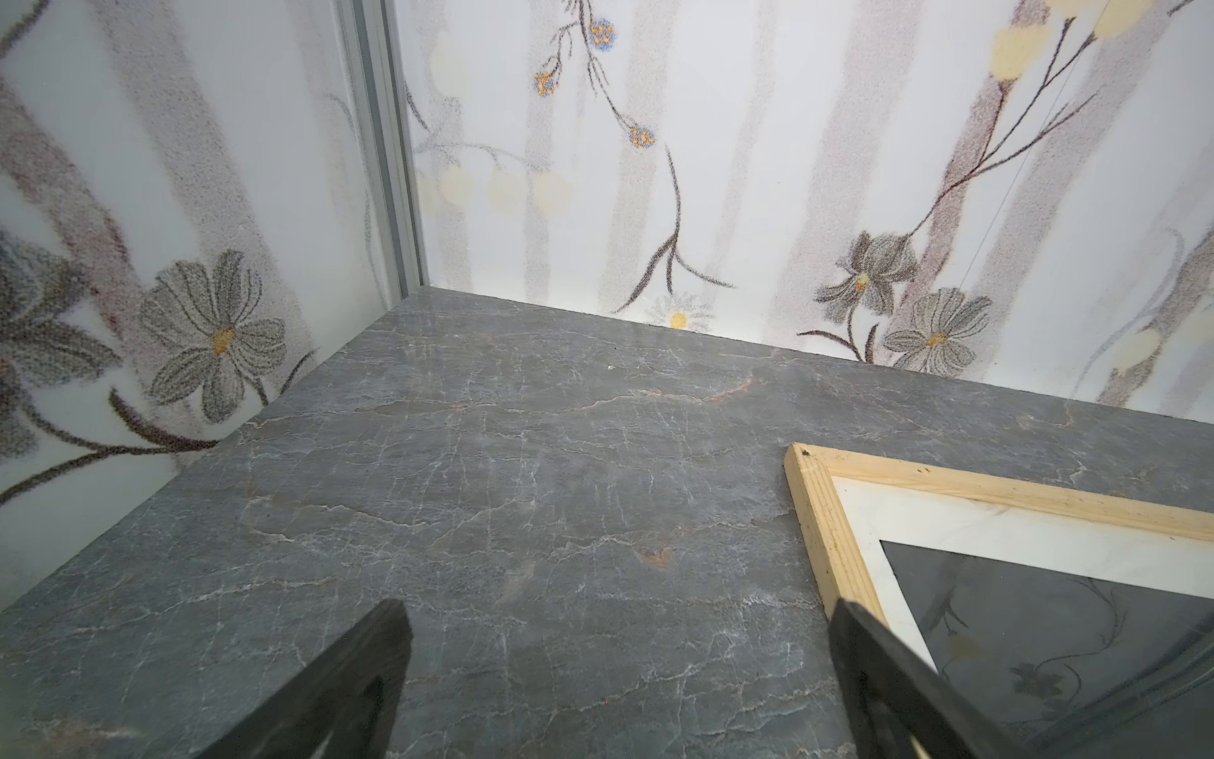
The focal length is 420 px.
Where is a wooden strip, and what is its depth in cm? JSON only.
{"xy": [832, 546], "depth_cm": 23.7}
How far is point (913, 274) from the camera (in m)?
0.447
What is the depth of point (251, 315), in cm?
32.1
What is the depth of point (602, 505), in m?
0.264
